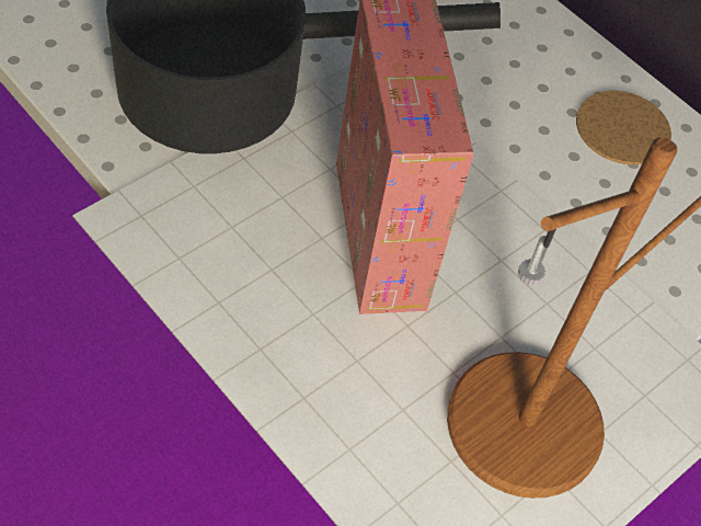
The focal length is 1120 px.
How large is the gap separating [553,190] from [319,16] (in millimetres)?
259

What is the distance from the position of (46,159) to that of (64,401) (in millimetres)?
461

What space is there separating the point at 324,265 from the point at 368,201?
108mm

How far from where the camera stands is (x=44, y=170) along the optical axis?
6.089ft

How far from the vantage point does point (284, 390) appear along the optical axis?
2.825 feet

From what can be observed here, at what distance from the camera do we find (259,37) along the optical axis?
42.23 inches

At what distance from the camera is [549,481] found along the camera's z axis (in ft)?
2.71

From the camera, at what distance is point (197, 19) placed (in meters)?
1.07

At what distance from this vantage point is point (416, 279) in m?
0.88

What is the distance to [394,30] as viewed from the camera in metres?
0.82

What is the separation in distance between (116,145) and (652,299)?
48.2 cm

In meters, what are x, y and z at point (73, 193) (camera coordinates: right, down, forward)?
(-0.454, -0.114, 1.835)

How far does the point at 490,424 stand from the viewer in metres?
0.85

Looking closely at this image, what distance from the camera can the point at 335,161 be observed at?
39.32 inches

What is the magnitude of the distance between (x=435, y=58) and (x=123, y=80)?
0.30m

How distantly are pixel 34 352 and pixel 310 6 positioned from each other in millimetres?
795

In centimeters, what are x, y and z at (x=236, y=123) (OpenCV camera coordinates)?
(-9.9, -12.0, 96.3)

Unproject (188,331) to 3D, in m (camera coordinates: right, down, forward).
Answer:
(-0.128, 0.054, 0.882)

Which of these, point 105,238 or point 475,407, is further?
point 105,238
